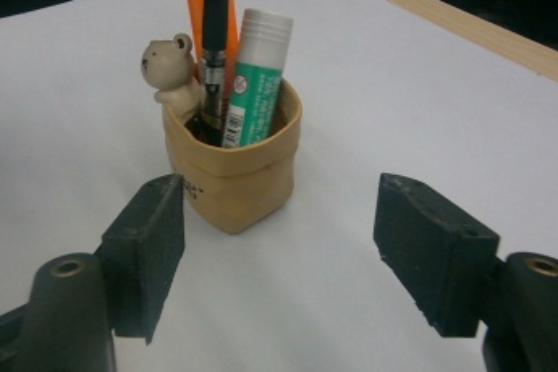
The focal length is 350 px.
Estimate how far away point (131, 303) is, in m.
0.07
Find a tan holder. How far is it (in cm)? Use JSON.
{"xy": [233, 178], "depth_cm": 17.4}
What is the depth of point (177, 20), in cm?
39.4
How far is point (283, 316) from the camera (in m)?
0.19
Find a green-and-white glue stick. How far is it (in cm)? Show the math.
Location: (254, 73)
Edge pixels: (234, 77), (279, 84)
Span in the image = sqrt((279 - 234)^2 + (84 - 77)^2) = 46 px
Physical span ≈ 2.2 cm
Depth = focal length * physical span / span in the image = 350 * 2.2 / 46 = 16.7 cm
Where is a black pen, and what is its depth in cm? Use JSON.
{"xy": [214, 63], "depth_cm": 17.3}
